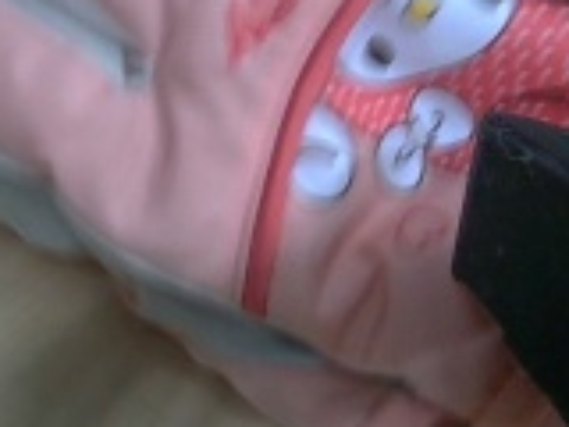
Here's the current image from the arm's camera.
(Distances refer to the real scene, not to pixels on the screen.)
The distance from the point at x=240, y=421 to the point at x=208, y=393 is 0.008 m.
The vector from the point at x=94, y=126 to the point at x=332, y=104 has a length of 0.030 m.
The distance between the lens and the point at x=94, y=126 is 0.097 m.
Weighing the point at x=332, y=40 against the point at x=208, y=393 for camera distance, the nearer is the point at x=332, y=40.
